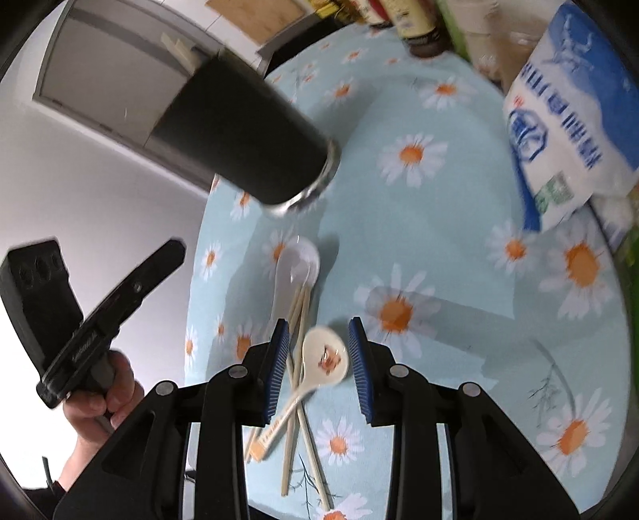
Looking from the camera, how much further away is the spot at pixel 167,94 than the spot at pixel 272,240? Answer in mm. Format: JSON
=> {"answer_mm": 627}
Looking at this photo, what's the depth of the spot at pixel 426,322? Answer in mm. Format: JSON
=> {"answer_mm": 139}
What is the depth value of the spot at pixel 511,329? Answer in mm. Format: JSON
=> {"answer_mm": 104}
